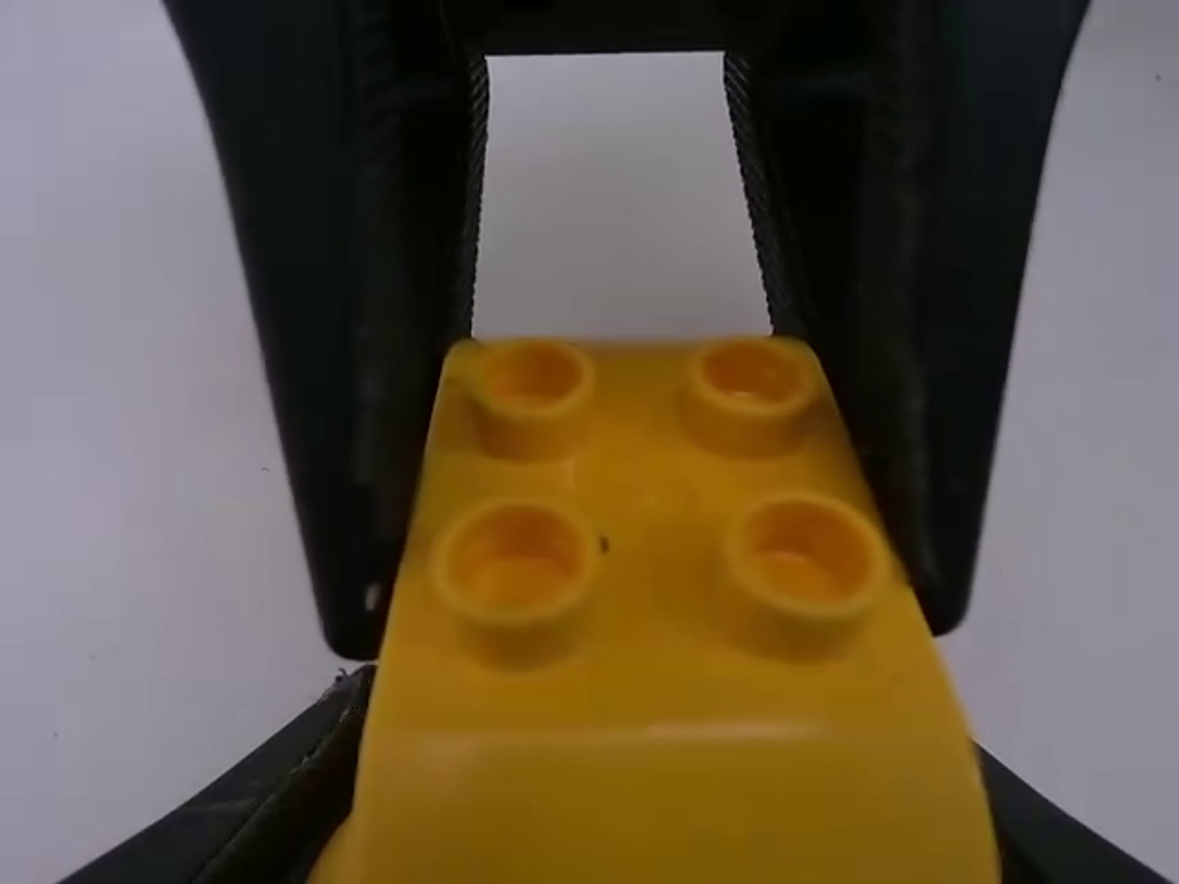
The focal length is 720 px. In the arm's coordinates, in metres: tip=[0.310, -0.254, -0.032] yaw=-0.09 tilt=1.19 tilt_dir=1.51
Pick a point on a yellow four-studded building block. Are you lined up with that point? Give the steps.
Yellow four-studded building block: at (664, 682)
Going straight down, the gripper lands at: (608, 709)
Offset right in the image: about 0.007 m
Offset up in the image: about -0.018 m (measured in the arm's xy plane; from this camera angle, the point appears above the landing spot)
Image right, in the arm's axes = (cos(yaw), sin(yaw)) = (cos(-0.09), sin(-0.09)) = (0.996, -0.090)
Image up, in the arm's axes = (-sin(yaw), cos(yaw)) = (0.090, 0.996)
Move = offset right * image right + offset up * image up = 0.007 * (0.996, -0.090) + (-0.018) * (0.090, 0.996) = (0.005, -0.019) m
Target = tip + move = (0.310, -0.254) + (0.005, -0.019) = (0.315, -0.273) m
Distance to move = sqrt(0.005^2 + (-0.019)^2) = 0.01965 m
Lined up (within 0.02 m)? 0.01965 < 0.02, so yes
